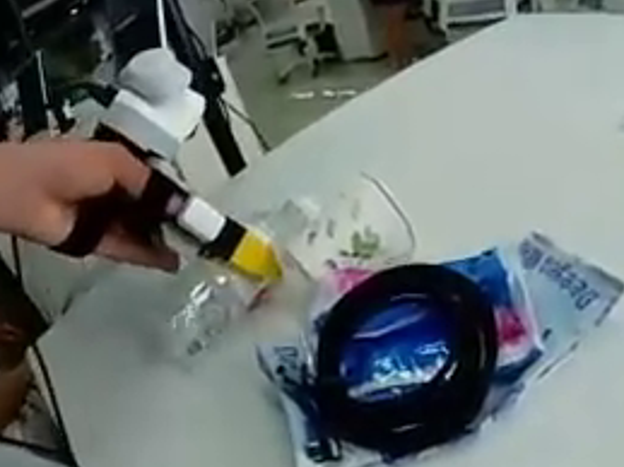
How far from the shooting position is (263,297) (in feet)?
1.395

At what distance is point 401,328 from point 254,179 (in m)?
0.427

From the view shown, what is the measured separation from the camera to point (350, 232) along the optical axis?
35.7 cm

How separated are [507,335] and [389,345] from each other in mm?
67

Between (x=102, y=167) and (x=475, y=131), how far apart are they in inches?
16.16

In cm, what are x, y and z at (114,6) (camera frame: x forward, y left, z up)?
(74.8, 34.6, 38.1)

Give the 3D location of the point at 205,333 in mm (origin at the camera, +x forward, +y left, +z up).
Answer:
(406, 89, -79)

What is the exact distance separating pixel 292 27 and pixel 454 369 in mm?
4643

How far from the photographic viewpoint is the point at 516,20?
1016 millimetres

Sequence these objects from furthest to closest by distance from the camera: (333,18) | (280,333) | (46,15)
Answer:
(46,15) > (333,18) > (280,333)

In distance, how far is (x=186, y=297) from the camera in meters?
0.479

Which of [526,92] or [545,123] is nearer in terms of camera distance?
[545,123]

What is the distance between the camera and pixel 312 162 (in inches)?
25.31

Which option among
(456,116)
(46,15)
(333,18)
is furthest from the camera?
(46,15)

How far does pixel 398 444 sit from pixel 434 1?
3.264 m

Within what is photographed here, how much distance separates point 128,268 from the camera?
0.593 meters

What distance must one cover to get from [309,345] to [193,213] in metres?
0.123

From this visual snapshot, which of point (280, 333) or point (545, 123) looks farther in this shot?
point (545, 123)

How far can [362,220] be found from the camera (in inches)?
14.06

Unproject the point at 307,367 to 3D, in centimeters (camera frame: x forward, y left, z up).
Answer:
(28.9, 0.4, -7.7)

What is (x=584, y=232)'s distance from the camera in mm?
343

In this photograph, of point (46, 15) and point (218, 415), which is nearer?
point (218, 415)

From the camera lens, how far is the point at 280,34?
453.3cm
